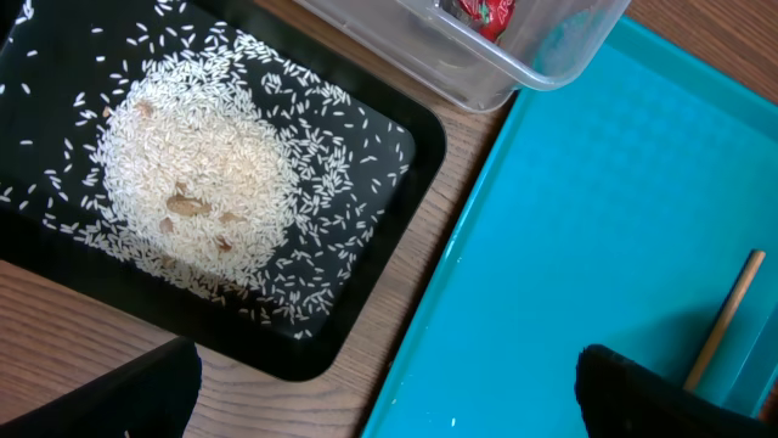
1. Does the teal tray at (x=620, y=213) lie on the left-hand or right-hand side of the gripper? Answer in a sentence.
Relative to the end effector, the teal tray at (x=620, y=213) falls on the right.
2. Report fingertip-to-black tray at (x=37, y=248) range. Answer in a sentence.
Distance from the claw tips to the black tray at (x=37, y=248) is estimated at 25.5 centimetres.
3. How far forward must the end effector still travel before its fingertips draw level with the teal tray at (x=620, y=213)? Answer in a sentence.
The forward distance from the fingertips along the approach axis to the teal tray at (x=620, y=213) is 19.9 centimetres.
